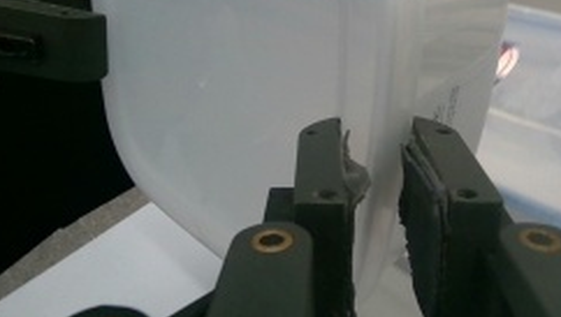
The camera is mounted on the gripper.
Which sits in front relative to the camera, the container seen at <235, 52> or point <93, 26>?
container seen at <235, 52>

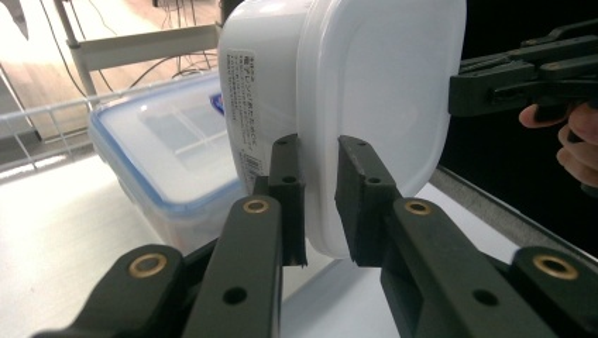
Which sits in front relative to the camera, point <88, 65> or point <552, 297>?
point <552, 297>

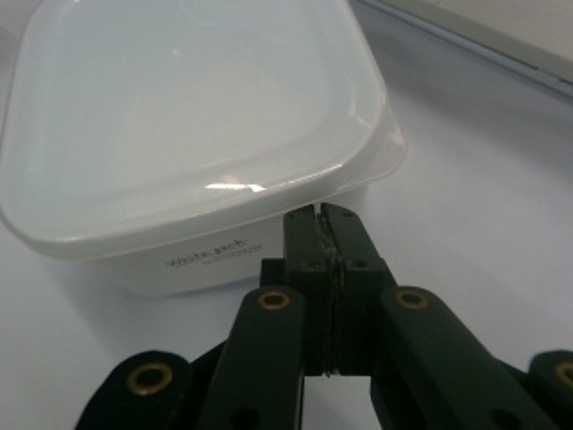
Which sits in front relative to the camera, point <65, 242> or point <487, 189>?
point <65, 242>

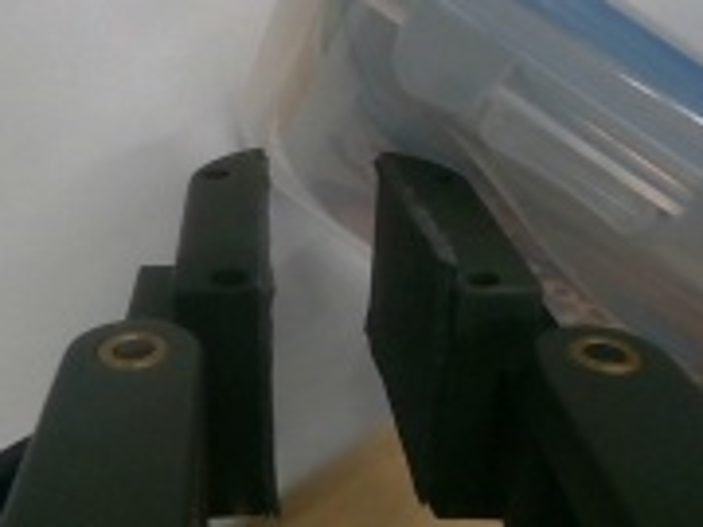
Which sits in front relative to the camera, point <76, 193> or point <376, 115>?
point <376, 115>

